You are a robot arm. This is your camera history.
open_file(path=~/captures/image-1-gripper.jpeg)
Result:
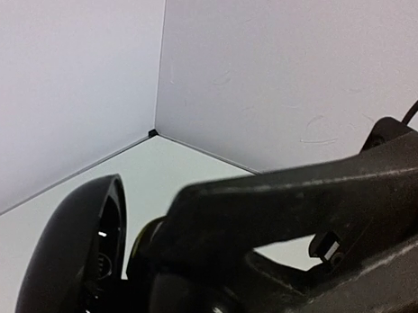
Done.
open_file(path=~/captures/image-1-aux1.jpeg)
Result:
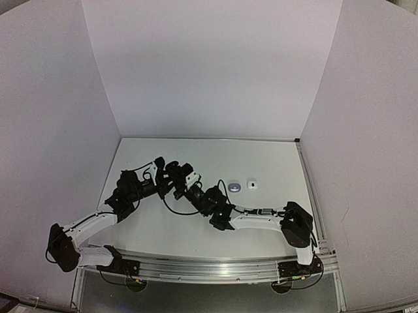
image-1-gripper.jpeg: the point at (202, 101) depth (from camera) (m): 0.851
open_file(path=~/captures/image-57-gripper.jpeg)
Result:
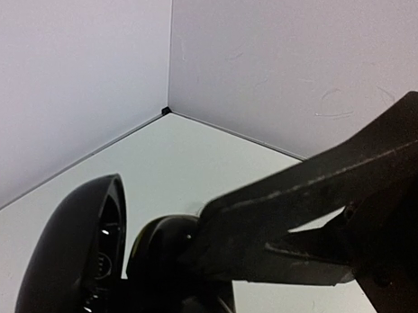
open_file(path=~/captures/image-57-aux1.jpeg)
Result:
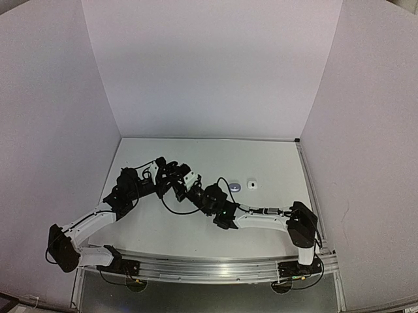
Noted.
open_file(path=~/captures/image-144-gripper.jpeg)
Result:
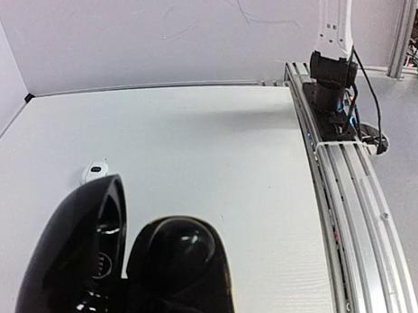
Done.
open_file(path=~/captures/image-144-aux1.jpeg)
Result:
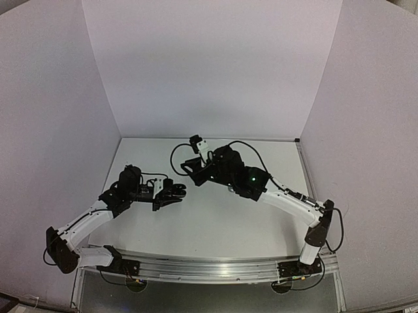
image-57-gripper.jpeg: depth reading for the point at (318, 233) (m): 0.090
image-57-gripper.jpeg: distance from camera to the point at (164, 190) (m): 0.609
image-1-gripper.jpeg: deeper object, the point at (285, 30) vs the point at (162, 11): point at (162, 11)
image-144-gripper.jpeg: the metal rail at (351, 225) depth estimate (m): 0.421
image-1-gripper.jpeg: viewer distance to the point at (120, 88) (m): 0.755
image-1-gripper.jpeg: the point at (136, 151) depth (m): 0.818
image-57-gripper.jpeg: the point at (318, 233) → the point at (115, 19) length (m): 0.685
